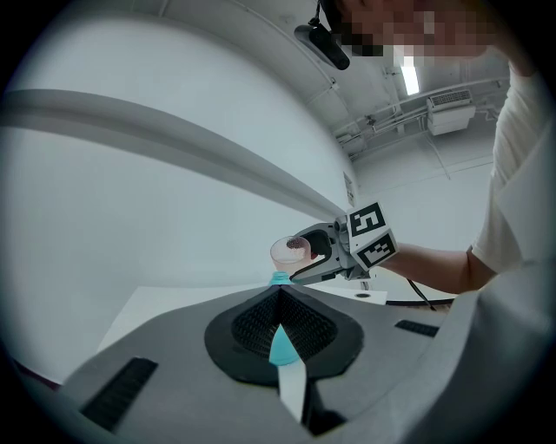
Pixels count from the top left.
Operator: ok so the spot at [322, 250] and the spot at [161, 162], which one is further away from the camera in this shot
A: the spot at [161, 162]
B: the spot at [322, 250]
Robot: A
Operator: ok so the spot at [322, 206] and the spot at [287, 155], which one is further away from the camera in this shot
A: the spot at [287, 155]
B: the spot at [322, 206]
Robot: B
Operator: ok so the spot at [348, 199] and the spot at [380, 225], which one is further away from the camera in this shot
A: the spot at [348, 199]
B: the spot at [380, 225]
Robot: A
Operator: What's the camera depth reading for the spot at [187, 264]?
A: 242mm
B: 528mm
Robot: B
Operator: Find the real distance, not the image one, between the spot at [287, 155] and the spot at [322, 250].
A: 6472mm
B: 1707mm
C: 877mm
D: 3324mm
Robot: C
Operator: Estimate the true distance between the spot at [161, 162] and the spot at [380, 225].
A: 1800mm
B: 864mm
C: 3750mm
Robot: B
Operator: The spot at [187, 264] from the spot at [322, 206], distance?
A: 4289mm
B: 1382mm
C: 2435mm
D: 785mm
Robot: B
